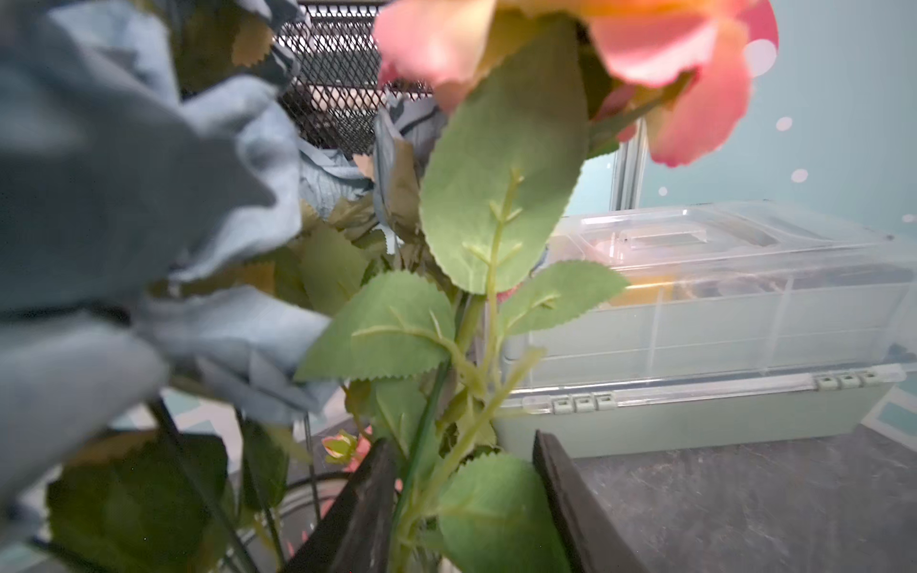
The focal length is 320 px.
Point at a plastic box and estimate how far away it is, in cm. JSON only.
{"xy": [765, 301], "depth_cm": 27.7}
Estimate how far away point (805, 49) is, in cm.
37.5
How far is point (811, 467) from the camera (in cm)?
33.3
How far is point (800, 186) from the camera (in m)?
0.411
